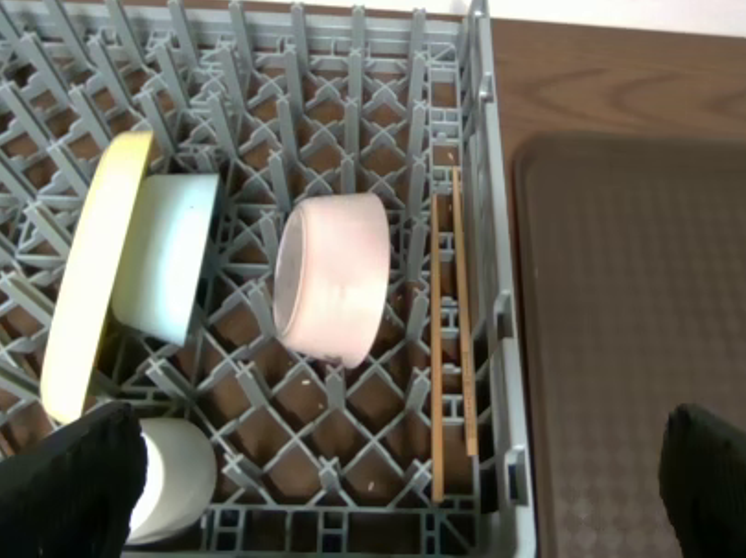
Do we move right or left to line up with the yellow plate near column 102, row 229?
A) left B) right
A
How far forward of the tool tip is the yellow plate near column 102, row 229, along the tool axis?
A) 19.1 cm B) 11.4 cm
A
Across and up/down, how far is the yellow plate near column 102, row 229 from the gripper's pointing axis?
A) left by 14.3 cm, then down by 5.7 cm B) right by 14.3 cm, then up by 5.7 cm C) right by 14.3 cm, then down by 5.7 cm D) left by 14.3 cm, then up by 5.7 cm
A
